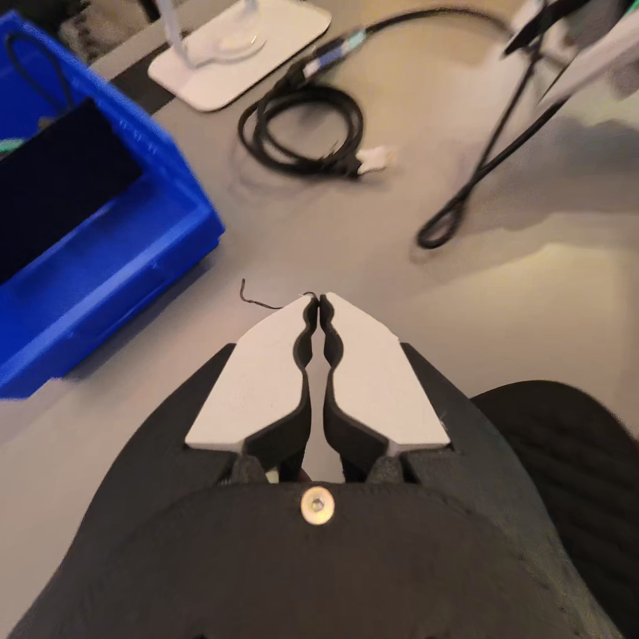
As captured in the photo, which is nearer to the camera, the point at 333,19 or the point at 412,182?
the point at 412,182

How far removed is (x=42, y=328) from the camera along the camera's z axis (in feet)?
0.83

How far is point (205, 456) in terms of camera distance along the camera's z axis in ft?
0.20

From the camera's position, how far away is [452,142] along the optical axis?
0.908 feet

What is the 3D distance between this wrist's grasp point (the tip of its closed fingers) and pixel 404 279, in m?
0.12

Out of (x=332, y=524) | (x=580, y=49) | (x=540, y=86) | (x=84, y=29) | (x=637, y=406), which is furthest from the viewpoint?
(x=84, y=29)

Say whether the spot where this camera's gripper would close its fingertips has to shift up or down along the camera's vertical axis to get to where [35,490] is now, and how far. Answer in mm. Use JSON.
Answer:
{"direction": "down", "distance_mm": 143}

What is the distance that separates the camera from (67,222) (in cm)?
27.8

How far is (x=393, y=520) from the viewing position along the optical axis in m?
0.05

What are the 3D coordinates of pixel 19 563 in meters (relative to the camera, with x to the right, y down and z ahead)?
(-0.214, 0.174, 0.191)

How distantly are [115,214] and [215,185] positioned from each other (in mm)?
112

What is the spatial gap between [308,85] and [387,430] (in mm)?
407

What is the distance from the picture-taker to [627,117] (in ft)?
0.86

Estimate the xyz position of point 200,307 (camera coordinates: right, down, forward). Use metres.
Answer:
(-0.109, -0.011, 0.245)

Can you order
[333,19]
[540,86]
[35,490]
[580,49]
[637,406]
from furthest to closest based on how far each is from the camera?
[333,19]
[540,86]
[580,49]
[35,490]
[637,406]

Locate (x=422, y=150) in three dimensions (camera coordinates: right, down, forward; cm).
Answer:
(10.7, -17.6, 27.8)

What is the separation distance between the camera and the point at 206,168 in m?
0.30

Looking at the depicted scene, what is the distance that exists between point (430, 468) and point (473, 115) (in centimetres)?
36.5

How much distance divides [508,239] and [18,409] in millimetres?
449

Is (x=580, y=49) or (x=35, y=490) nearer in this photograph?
(x=35, y=490)

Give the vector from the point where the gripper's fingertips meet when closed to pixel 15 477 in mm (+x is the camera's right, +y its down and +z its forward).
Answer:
(-240, 135, 69)

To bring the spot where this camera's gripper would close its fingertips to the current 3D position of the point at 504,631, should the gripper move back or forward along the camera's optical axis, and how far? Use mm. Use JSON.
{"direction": "back", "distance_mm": 106}

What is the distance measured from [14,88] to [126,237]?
0.20 metres

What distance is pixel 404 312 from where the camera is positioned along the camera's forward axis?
223 mm

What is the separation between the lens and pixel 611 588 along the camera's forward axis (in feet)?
0.46

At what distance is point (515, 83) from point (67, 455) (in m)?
0.56

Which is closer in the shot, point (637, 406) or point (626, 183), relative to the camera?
point (637, 406)
